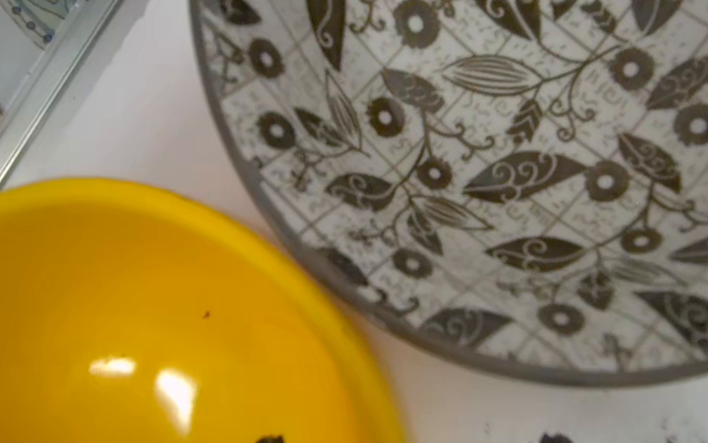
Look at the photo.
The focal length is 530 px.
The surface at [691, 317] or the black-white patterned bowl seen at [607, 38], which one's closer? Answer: The surface at [691, 317] is in front.
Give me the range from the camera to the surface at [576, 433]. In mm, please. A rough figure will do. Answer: Roughly 124 mm from the viewpoint.
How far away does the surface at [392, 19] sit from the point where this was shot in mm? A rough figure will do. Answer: Depth: 116 mm.
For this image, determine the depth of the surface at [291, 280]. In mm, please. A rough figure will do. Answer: About 83 mm from the camera.
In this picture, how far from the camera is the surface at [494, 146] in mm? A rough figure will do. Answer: About 114 mm from the camera.
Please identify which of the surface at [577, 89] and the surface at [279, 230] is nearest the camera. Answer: The surface at [279, 230] is closest.
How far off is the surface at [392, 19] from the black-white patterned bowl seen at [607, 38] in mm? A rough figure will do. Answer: Estimated: 48 mm.
